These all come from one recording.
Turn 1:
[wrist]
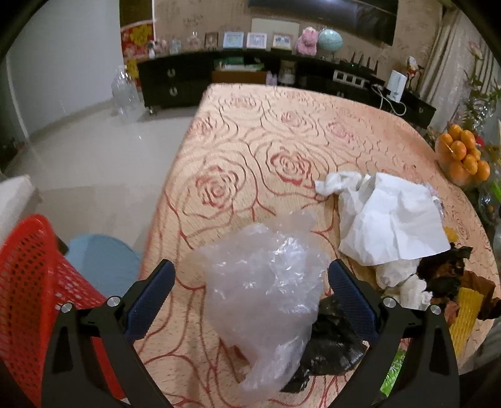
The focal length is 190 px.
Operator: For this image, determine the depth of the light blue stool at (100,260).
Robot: The light blue stool at (100,260) sits about 0.255 meters away.
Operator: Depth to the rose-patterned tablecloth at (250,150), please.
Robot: It's 0.254 meters away.
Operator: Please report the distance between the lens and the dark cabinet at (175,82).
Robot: 1.008 meters.
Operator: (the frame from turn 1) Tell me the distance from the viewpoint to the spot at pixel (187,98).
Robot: Looks like 1.125 meters.
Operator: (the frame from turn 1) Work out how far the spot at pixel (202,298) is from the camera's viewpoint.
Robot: Looks like 0.136 meters.
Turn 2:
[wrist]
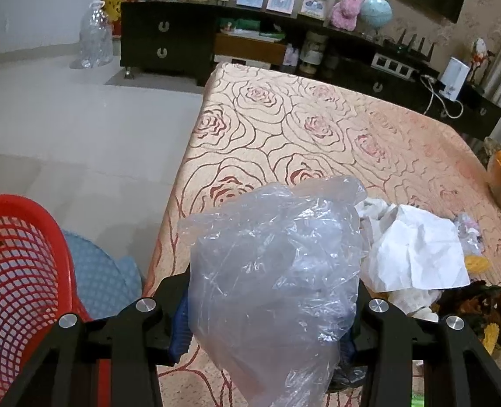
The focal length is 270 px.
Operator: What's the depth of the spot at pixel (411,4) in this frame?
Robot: Roughly 1.167 meters from the viewpoint.
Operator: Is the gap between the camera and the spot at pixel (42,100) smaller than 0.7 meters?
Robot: No
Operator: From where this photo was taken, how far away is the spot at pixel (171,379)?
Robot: 0.154 meters.
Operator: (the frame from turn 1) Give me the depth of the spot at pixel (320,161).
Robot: Around 0.254 meters.
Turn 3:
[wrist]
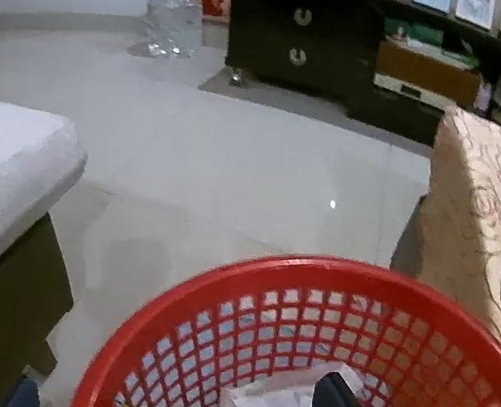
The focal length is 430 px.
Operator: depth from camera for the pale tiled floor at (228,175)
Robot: The pale tiled floor at (228,175) sits about 1.107 meters away.
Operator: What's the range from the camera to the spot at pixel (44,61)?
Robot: The camera is 1.681 meters from the spot at pixel (44,61).
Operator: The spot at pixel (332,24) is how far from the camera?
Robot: Around 1.306 meters.
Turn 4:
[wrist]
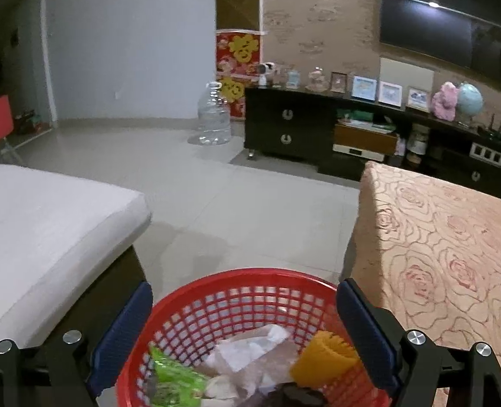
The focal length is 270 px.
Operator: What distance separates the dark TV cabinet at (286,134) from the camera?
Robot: Somewhere near 1.443 meters.
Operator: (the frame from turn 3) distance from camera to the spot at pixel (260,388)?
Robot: About 0.231 meters from the camera.
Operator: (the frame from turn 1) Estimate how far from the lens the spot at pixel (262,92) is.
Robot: It's roughly 0.420 meters from the lens.
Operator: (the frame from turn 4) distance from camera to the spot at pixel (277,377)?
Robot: Roughly 0.236 meters.
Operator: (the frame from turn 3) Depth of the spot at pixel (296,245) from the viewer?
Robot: Close to 0.935 meters.
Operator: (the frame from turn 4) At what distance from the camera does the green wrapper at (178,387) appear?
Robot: The camera is 0.174 meters from the green wrapper at (178,387).
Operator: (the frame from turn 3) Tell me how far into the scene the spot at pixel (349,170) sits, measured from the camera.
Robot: 1.198 meters from the camera.
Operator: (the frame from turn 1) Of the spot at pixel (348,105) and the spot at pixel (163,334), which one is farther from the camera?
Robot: The farther one is the spot at pixel (348,105).
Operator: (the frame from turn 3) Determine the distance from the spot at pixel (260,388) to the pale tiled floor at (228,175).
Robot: About 0.896 meters apart.
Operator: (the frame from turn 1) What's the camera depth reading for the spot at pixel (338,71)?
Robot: About 0.929 meters from the camera.
